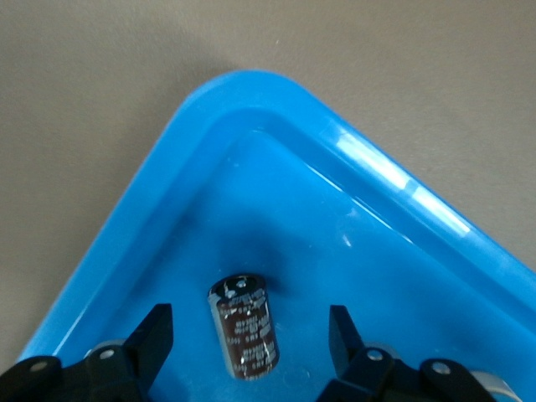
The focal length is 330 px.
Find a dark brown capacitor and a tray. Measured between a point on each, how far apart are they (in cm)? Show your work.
Dark brown capacitor: at (239, 297), depth ≈ 15.7 cm
Tray: at (257, 182), depth ≈ 16.2 cm
Gap across the image ≈ 5.7 cm
Depth gap = 16.2 − 15.7 = 0.5 cm
Straight-line distance = √(gap across the image² + depth gap²) = √(5.7² + 0.5²) = 5.7 cm
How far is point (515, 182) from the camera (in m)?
0.17
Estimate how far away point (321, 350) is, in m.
0.19
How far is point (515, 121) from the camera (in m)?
0.16
